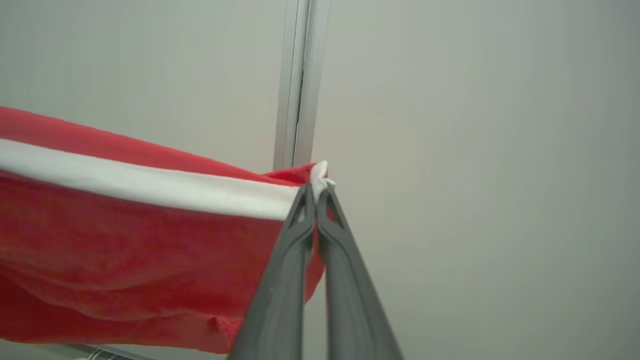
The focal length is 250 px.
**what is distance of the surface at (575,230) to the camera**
0.428 m

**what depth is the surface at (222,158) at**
0.480 m

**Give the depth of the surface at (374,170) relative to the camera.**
0.452 m

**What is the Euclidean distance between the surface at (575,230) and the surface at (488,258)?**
0.163 m

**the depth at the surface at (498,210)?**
0.439 m

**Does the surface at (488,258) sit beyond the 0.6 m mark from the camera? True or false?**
False

